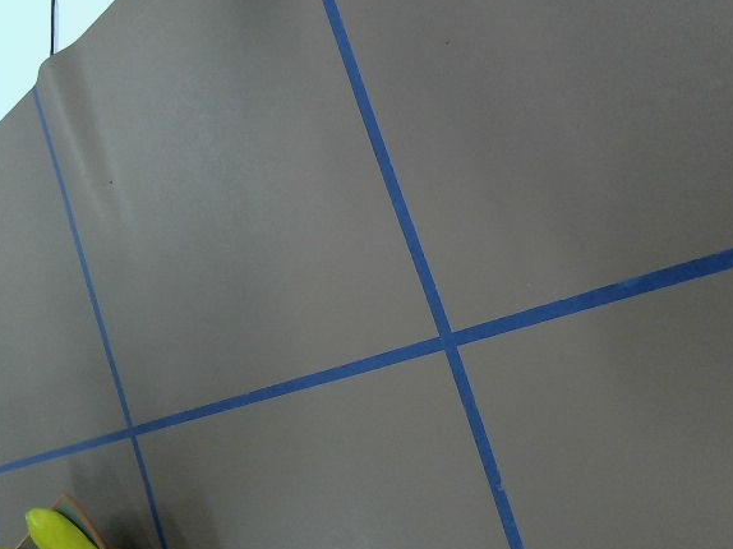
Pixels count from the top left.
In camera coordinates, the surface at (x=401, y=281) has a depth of 42.2 cm.
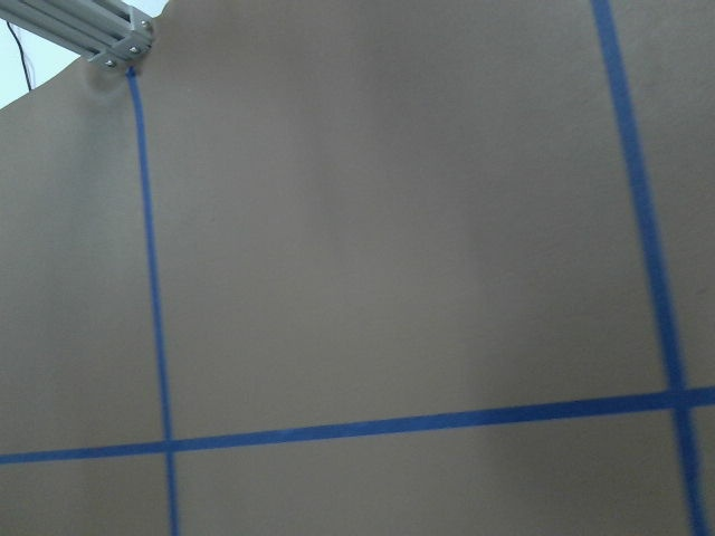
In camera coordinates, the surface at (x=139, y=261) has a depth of 49.0 cm.
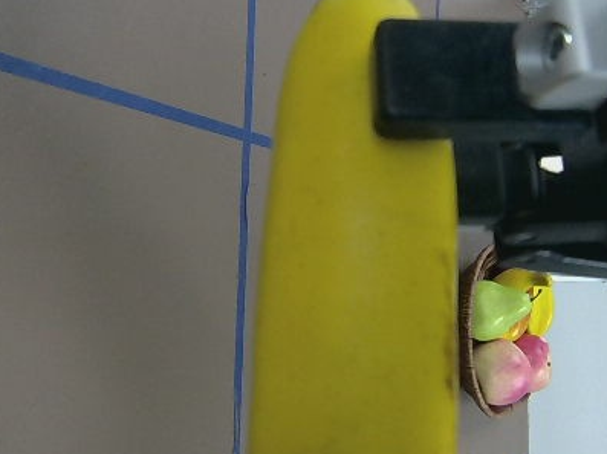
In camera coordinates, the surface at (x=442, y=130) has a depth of 14.3 cm.
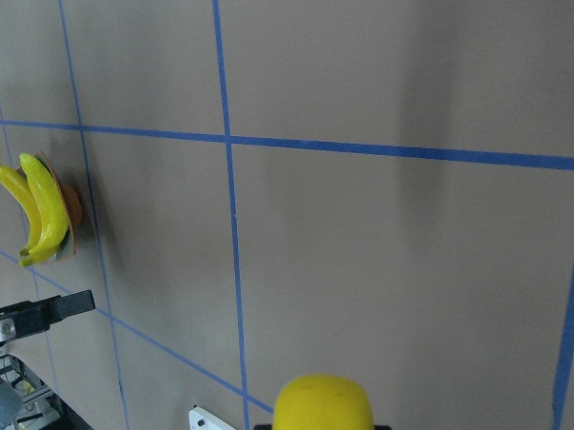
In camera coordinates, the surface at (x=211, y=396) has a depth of 73.8 cm.
